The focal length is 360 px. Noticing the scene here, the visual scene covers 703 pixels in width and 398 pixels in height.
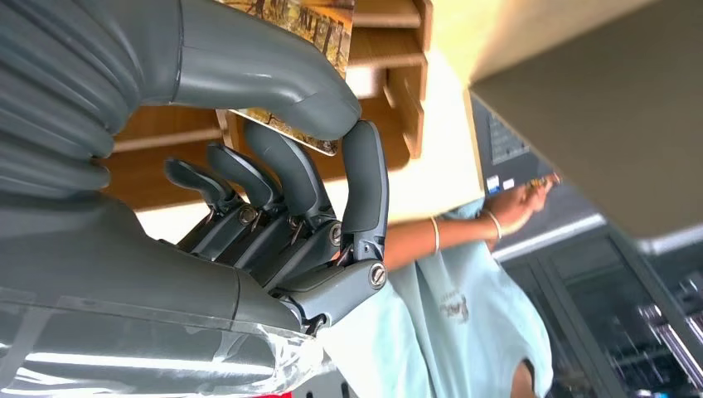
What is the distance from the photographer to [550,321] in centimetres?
309.8

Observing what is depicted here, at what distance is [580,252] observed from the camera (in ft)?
10.873

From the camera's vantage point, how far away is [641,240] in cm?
14.8

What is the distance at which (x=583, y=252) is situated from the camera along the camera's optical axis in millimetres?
3311

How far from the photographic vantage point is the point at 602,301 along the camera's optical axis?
10.294 feet

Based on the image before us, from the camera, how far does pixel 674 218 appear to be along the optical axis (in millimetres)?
147

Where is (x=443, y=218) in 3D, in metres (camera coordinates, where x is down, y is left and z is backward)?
(0.025, -0.159, -0.610)

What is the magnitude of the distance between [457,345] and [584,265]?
3408 mm

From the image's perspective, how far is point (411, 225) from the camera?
1.905 ft

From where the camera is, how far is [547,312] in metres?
3.129

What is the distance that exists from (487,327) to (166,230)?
482mm

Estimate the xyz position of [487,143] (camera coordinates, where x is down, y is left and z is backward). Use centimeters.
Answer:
(-7.4, -16.8, -43.6)
